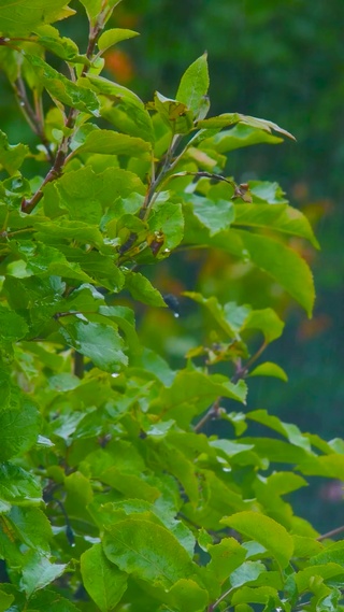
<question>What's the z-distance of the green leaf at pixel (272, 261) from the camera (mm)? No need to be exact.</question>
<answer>Somewhere near 1095 mm.</answer>
